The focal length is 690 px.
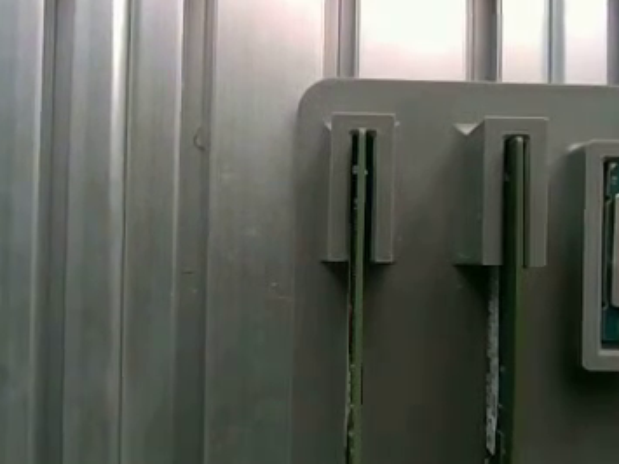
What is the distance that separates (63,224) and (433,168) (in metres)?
0.104

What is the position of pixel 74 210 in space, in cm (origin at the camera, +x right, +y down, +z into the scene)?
(-6.6, -0.6, 19.3)

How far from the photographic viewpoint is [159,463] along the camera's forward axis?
189 millimetres

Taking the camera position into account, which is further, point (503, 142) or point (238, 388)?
point (238, 388)

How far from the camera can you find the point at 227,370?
7.39 inches

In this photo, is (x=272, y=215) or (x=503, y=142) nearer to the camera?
(x=503, y=142)

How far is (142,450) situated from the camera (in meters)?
0.189

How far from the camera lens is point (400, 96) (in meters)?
0.186

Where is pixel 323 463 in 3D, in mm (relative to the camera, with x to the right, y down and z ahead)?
(4, 62, 184)

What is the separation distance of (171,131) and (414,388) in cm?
9.7

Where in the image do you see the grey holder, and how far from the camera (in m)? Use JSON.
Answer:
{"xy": [426, 395], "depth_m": 0.181}

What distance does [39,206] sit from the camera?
0.193m

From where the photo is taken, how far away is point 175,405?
0.190 meters

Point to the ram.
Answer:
[356,327]

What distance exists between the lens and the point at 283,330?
188mm

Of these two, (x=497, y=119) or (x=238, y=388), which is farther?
(x=238, y=388)

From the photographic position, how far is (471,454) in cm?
18.0

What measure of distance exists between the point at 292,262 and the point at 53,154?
74mm

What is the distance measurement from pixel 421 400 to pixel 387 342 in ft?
0.058
